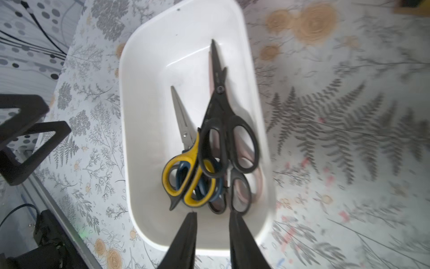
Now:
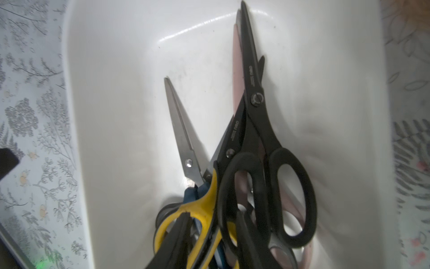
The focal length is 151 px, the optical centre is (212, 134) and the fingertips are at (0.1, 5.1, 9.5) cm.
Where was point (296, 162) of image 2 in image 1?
[245, 123]
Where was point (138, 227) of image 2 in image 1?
[153, 177]
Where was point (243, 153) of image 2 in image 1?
[212, 118]
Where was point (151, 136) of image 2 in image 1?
[162, 123]
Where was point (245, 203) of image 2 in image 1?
[219, 156]
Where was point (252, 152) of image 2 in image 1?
[217, 117]
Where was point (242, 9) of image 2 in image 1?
[212, 43]
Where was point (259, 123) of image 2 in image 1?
[222, 103]
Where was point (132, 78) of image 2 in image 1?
[152, 86]
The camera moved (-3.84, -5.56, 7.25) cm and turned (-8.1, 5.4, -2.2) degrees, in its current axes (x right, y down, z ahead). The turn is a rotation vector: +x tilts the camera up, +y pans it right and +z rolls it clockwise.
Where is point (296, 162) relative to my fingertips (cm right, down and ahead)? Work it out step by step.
Same point in image 1: (245, 123)
Lens distortion: small
With the camera's turn undone = (245, 123) rotated by (8.1, -5.4, 2.2) degrees = (232, 103)
Parallax in x = 232 − 296 = -64 px
Pixels from centre = 232 − 212 = 20 px
Depth = (focal length × move right − pixels from centre × move ahead) / parallax = (151 × (-3.84) − 20 × 7.25) / (-64) = (-579.84 − 145) / (-64) = -724.84 / (-64) = 11.3 cm
Right of the camera ≈ 6.3 cm
Down from the camera ≈ 1.9 cm
Offset = (right, down, depth) − fingertips = (6.3, 1.9, 11.3) − (0.1, 5.1, 9.5) = (6.2, -3.2, 1.8) cm
Between the fingers? no
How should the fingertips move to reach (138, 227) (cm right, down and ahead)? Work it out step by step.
Same point in image 1: (153, 177)
Lens distortion: small
With the camera's turn undone = (153, 177) rotated by (8.1, -5.4, 2.2) degrees = (137, 153)
Parallax in y = 153 − 227 = -74 px
Pixels from centre = 153 − 134 = 19 px
Depth = (focal length × move down − pixels from centre × move ahead) / parallax = (151 × (-5.56) − 19 × 7.25) / (-74) = (-839.56 − 137.75) / (-74) = -977.31 / (-74) = 13.2 cm
Right of the camera ≈ -6.5 cm
Down from the camera ≈ 7.6 cm
Offset = (right, down, depth) − fingertips = (-6.5, 7.6, 13.2) − (0.1, 5.1, 9.5) = (-6.6, 2.5, 3.7) cm
Between the fingers? no
